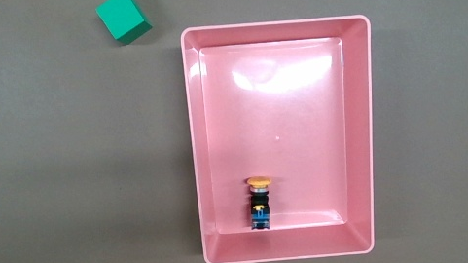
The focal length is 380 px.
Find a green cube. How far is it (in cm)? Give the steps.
Pixel: (120, 12)
Edge pixels: (108, 29), (138, 8)
Span in pixels = sqrt((138 - 108)^2 + (29 - 8)^2) = 37 px
Real span ≈ 5.1 cm
Depth = focal length * real span / span in pixels = 380 * 5.1 / 37 = 52.4 cm
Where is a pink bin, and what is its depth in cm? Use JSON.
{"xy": [280, 92], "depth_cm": 58.3}
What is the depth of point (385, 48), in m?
0.574
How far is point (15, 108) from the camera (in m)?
0.580
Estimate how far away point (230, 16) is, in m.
0.560
